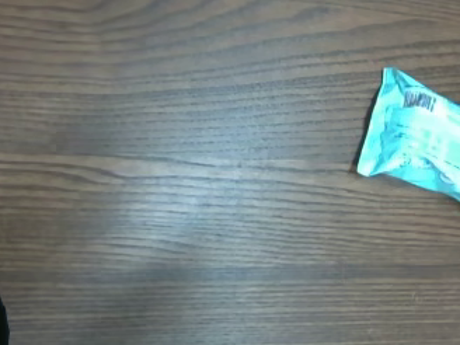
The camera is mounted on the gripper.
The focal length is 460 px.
Ignoring sideways offset, the teal packet is ahead of the fingertips along the tool axis by 242 mm.
The left/right gap between the gripper fingers and the teal packet measures 148 mm right.
